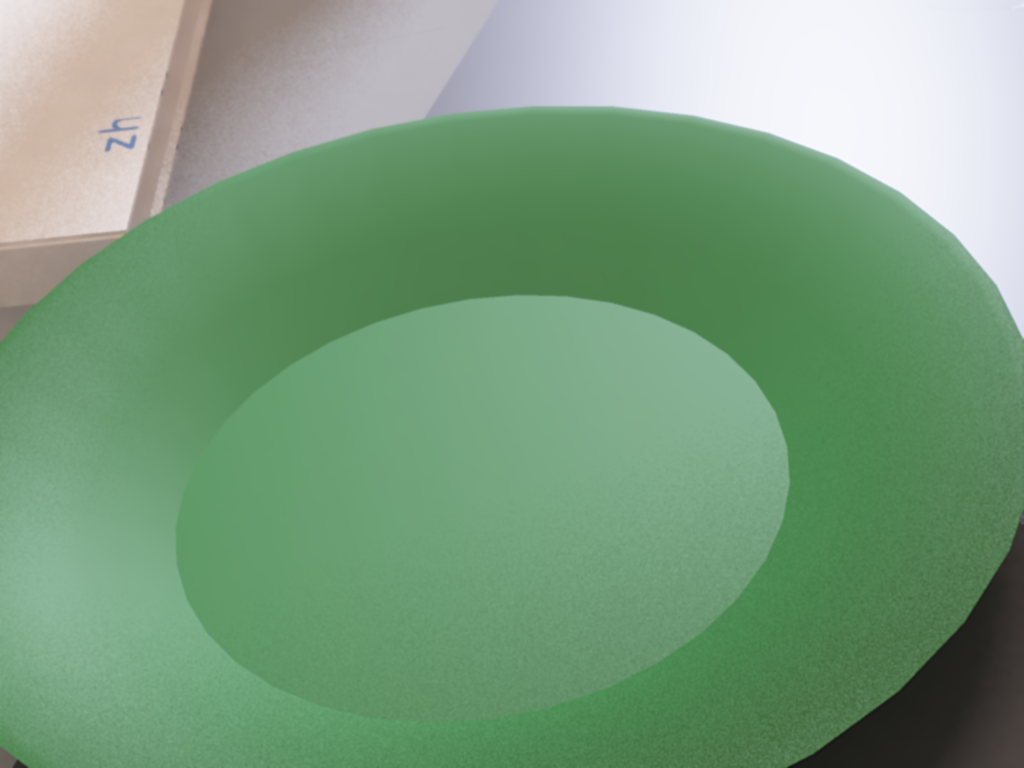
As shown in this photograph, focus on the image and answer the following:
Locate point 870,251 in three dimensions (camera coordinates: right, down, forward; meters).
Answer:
(0.061, -0.023, 0.392)

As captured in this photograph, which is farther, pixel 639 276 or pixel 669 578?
pixel 639 276

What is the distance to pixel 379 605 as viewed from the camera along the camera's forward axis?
0.36 meters

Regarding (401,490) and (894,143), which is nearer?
(401,490)

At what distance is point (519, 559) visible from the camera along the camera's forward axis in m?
0.36

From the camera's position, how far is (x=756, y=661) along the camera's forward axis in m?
0.33

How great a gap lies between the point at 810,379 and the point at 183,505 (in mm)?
107

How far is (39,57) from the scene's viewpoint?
0.49 metres

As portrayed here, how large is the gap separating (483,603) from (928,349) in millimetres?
83

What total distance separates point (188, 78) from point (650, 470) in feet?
0.57

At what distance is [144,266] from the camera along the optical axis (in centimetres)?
41.7

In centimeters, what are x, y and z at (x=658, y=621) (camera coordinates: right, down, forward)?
(2.2, 3.6, 34.9)

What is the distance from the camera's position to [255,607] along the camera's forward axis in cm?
36.3

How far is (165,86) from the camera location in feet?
1.58

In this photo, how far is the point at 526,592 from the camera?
0.36 m

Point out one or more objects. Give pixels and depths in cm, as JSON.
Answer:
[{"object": "plate", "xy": [502, 456], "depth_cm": 38.3}]

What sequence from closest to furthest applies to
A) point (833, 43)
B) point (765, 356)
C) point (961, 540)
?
point (961, 540) < point (765, 356) < point (833, 43)
